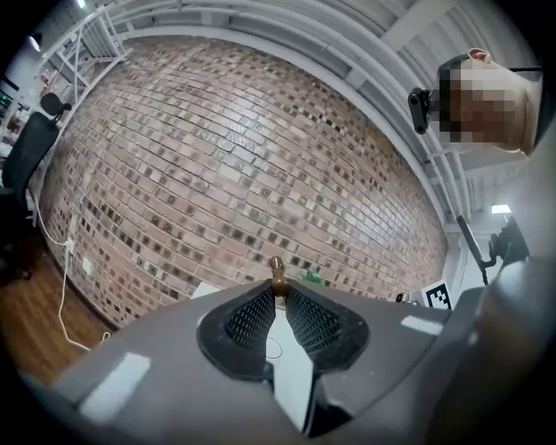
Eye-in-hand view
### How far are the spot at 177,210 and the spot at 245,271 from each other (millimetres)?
Around 435 mm.

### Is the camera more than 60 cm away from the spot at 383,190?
yep

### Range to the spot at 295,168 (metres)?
Roughly 0.687 m from the viewpoint.

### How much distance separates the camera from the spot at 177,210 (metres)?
Close to 0.540 m.

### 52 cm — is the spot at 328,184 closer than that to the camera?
nope

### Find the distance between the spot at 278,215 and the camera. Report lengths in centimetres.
I'd estimate 66.8 cm.

